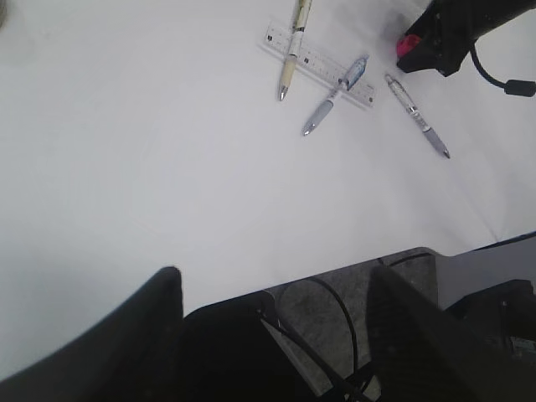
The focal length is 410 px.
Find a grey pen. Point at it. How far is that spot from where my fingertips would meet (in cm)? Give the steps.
Where the fingertips would meet: pixel (276, 295), depth ≈ 12.0 cm
Grey pen: pixel (395, 85), depth ≈ 56.0 cm
Ahead = object depth - fingertip depth = 56.0 - 12.0 = 44.0 cm
Right of the fingertips ≈ 16.9 cm
Down from the fingertips ≈ -16.9 cm
Distance = √(ahead² + right² + down²) = √(44.0² + 16.9² + (-16.9)²) = 50.1 cm
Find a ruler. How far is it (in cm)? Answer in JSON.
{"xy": [313, 63], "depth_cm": 49.9}
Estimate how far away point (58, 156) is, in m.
0.351
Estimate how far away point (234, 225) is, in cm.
42.6
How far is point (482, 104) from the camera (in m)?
0.658
